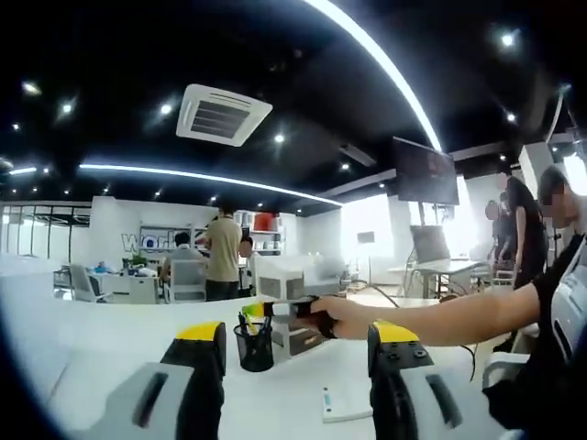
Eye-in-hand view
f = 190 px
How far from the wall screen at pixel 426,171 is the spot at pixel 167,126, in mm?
approximately 2976 mm
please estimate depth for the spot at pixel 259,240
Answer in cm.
approximately 580.4 cm
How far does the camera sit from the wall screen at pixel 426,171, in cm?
approximately 87.8 cm
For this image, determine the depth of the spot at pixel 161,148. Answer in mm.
approximately 2399 mm
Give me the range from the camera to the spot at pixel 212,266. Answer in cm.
approximately 191.8 cm
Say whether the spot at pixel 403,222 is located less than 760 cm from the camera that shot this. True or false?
true
